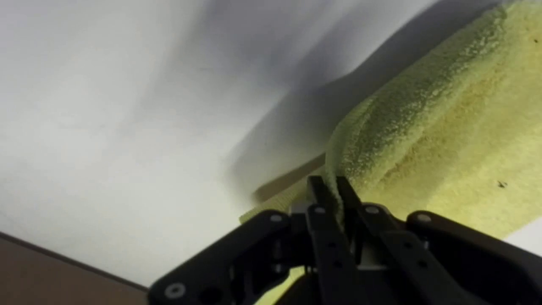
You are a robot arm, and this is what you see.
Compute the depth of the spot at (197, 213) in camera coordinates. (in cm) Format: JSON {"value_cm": 23.5}
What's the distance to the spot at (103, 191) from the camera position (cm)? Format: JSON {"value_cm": 22.2}
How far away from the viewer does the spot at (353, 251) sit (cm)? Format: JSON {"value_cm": 13.2}
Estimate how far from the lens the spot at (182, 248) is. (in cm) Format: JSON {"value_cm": 25.5}
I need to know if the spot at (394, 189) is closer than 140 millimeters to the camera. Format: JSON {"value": false}
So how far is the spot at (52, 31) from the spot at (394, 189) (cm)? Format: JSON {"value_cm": 21.6}
